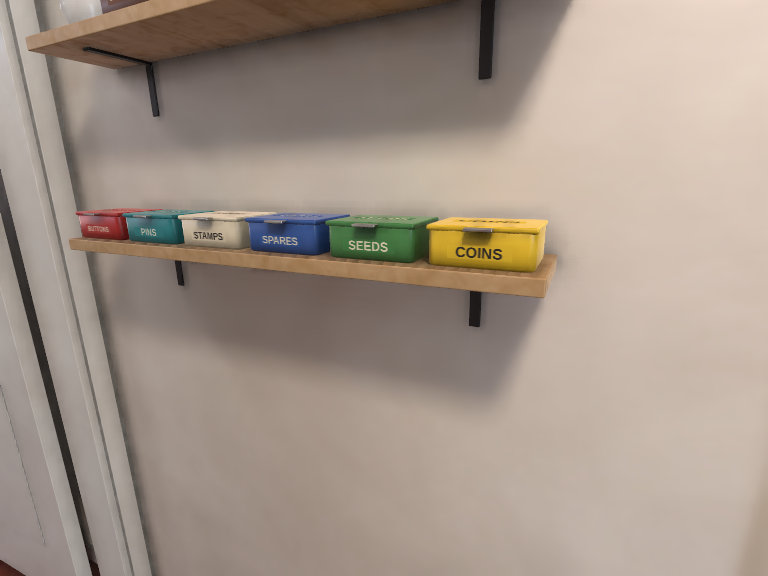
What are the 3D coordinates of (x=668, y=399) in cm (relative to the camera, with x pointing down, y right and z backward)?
(13.6, 34.6, -50.7)

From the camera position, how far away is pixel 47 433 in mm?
1046

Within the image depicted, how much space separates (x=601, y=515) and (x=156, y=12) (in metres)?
0.89

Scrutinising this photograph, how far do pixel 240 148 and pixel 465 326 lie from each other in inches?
18.57

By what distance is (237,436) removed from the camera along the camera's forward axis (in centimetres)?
89.0

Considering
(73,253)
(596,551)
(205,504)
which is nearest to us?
(596,551)

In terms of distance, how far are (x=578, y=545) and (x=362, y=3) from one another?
0.79 meters

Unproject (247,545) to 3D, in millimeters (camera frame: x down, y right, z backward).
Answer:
(600, -318, -971)

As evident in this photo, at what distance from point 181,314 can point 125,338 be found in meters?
0.23

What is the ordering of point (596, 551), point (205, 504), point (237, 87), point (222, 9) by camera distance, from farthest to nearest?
point (205, 504), point (237, 87), point (596, 551), point (222, 9)

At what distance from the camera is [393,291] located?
25.10 inches

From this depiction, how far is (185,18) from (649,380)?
74.5cm

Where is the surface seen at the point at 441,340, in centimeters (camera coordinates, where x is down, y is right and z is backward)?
(7.8, 8.6, -62.2)

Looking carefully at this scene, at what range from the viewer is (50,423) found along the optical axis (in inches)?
41.36

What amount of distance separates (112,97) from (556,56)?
80.1 cm

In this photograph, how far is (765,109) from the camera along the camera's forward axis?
0.41 meters

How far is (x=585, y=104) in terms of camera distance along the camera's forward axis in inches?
18.54

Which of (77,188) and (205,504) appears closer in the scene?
(77,188)

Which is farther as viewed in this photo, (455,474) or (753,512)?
(455,474)

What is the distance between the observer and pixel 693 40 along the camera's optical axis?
1.371 feet

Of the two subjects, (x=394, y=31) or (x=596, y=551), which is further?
(x=596, y=551)

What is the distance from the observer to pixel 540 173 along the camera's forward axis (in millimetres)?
508

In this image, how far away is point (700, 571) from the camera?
0.54m
